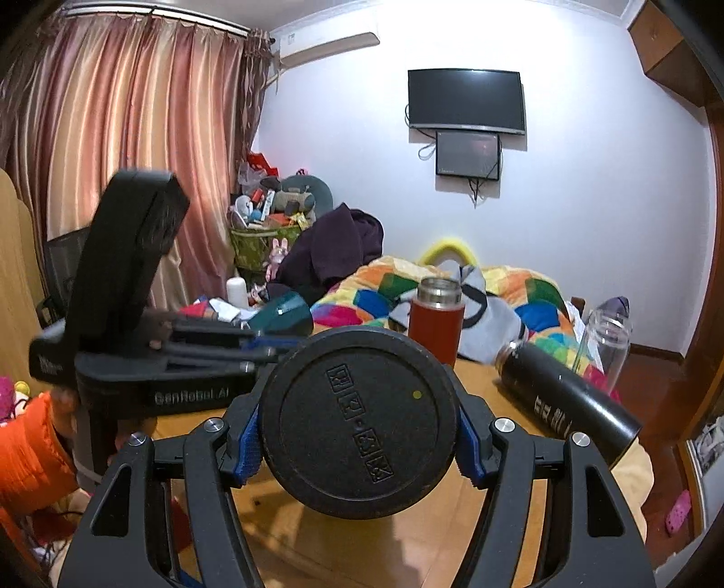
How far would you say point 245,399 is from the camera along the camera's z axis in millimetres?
88

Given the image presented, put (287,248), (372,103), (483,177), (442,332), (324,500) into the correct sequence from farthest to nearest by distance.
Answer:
(372,103) > (483,177) > (287,248) > (442,332) > (324,500)

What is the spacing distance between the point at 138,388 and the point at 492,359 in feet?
1.700

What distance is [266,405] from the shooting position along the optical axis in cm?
8.1

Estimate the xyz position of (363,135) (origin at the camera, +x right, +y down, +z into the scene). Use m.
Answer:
(0.049, -1.170, 1.735)

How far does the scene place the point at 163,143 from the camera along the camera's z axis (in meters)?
1.305

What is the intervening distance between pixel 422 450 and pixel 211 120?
231.2cm

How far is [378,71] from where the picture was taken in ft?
4.896

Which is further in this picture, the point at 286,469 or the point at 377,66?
the point at 377,66

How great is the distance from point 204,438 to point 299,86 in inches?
99.57

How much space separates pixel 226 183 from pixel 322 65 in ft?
4.077

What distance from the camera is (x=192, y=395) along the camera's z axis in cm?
9.0

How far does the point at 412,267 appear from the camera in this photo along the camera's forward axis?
105.0 centimetres

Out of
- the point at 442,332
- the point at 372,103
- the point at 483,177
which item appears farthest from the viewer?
the point at 372,103

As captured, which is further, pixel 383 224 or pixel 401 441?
pixel 383 224

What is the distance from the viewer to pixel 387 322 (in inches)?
26.67

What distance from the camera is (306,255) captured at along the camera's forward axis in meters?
1.101

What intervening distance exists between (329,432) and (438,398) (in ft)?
0.118

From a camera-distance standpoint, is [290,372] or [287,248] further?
[287,248]

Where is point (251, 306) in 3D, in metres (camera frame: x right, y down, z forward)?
(-0.449, 0.026, 1.148)

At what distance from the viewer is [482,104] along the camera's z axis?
1261 millimetres

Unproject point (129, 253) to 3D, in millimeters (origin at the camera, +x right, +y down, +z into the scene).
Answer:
(-92, -19, 85)

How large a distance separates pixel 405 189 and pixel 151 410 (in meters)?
1.894
